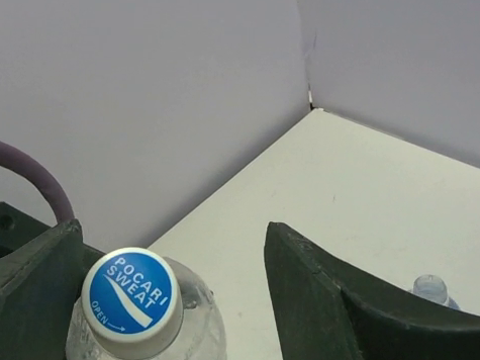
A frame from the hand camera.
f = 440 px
If the robot grabbed at the view's centre and missed the bottle @ [147, 332], on which side of the bottle @ [147, 332] did that attempt land, right or left?
Answer: right
Which side, right or left, should the arm veer to deliberately nudge the bottle @ [147, 332]?
Answer: left
Would the horizontal pixel coordinate of the centre be larger than that of the blue label @ [131, 283]?
Answer: yes
